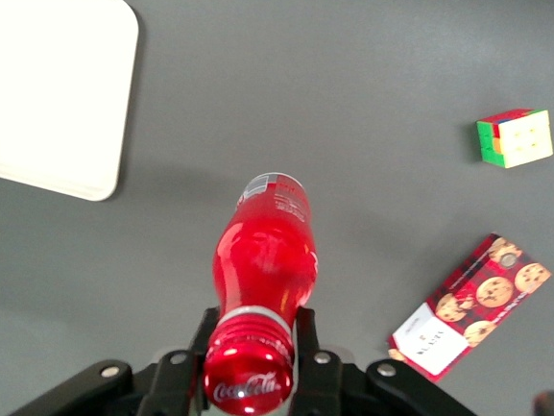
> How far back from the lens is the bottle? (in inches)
6.7 inches
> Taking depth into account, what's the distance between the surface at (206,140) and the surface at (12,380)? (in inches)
21.3 inches
